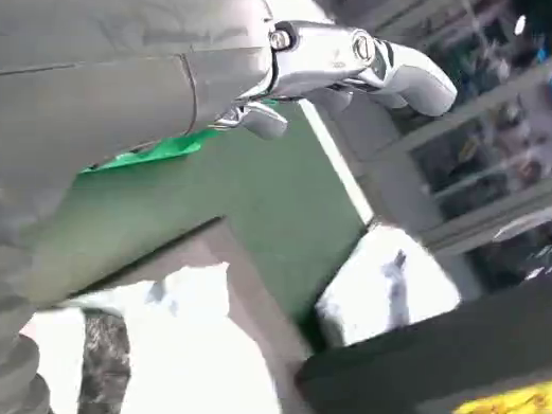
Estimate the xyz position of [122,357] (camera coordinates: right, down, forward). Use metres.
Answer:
(-0.074, 0.074, 0.232)

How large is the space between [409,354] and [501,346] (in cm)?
5.6

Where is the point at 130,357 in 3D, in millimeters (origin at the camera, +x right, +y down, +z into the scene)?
(-71, 75, 235)

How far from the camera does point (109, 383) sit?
221mm

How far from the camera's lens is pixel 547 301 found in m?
0.227

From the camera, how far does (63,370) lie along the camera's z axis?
0.208 metres

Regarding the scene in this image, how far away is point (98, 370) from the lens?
0.721 feet

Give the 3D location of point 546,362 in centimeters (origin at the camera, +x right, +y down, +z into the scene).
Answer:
(15.3, 8.9, 23.5)

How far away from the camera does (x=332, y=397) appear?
1.011ft

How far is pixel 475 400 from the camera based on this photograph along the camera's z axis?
0.260 metres

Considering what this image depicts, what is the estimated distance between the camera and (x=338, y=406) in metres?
0.307

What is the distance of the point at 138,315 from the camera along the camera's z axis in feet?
0.821

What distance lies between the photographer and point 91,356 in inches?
8.69
